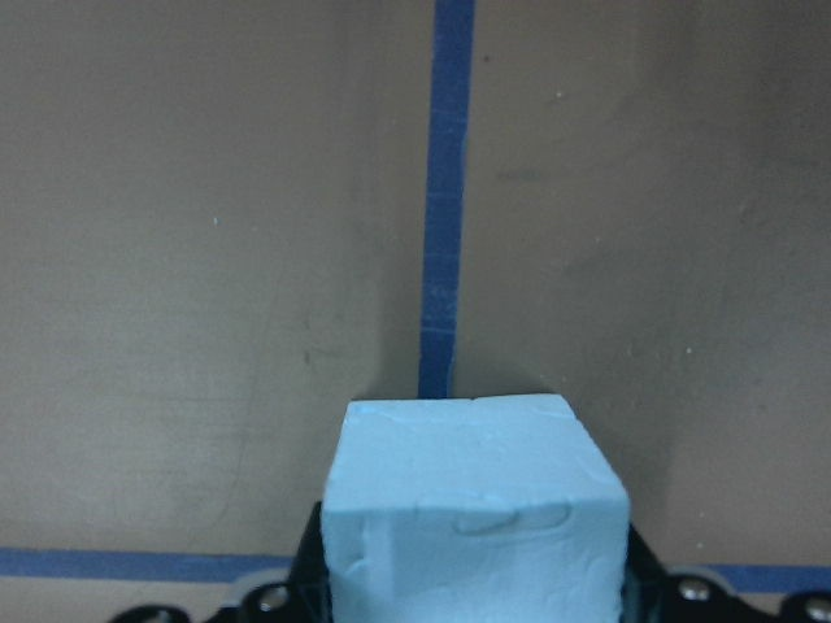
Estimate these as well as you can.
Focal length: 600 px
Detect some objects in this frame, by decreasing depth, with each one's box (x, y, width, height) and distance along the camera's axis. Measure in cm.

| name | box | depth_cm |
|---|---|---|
| blue tape strip | [0, 548, 291, 35] | 18.0 |
| blue tape strip | [418, 0, 57, 398] | 14.7 |

